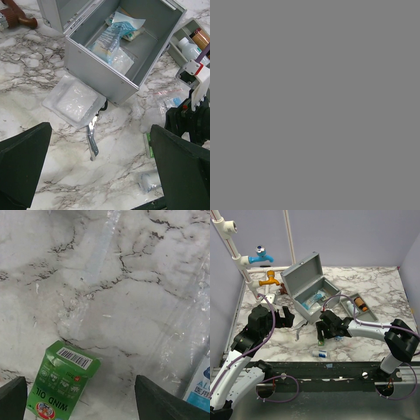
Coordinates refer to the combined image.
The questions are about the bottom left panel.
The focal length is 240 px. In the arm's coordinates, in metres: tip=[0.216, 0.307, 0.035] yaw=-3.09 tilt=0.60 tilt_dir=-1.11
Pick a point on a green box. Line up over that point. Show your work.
Green box: at (63, 385)
Going straight down, the gripper lands at: (80, 381)
Error right in the image ≈ -0.011 m
Error up in the image ≈ -0.003 m
Image right, in the arm's axes = (cos(yaw), sin(yaw)) = (cos(-3.09), sin(-3.09)) = (-0.999, -0.052)
Image up, in the arm's axes = (-sin(yaw), cos(yaw)) = (0.052, -0.999)
Move = error right * image right + error up * image up = -0.011 * (-0.999, -0.052) + (-0.003) * (0.052, -0.999) = (0.011, 0.004) m
Target = tip + move = (0.216, 0.307) + (0.011, 0.004) = (0.227, 0.311) m
Length of the move = sqrt(0.011^2 + 0.004^2) = 0.012 m
Already lined up (within 0.02 m)? 0.012 < 0.02, so yes
